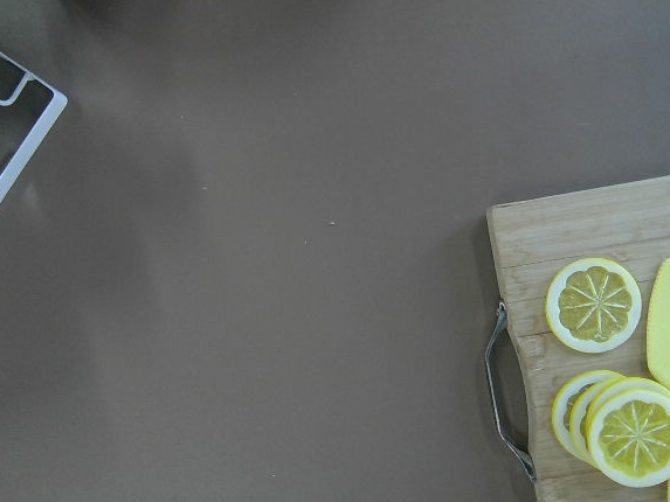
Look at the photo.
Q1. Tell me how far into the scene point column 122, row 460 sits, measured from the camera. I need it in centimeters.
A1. Approx. 37.1 cm

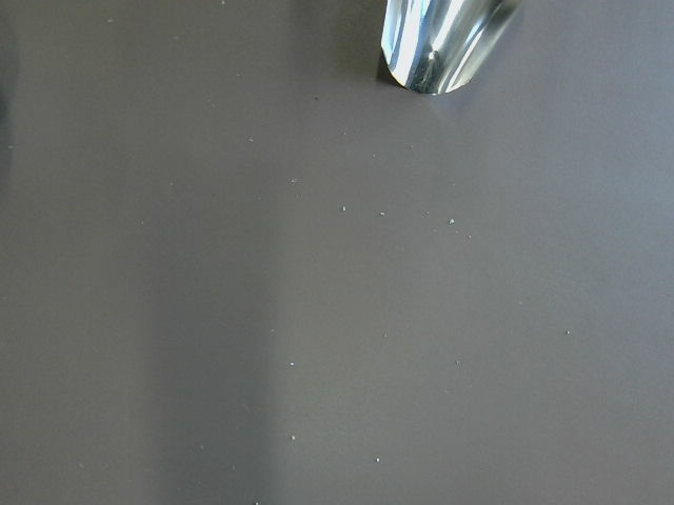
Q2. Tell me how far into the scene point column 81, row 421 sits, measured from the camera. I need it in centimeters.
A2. Approx. 36.6 cm

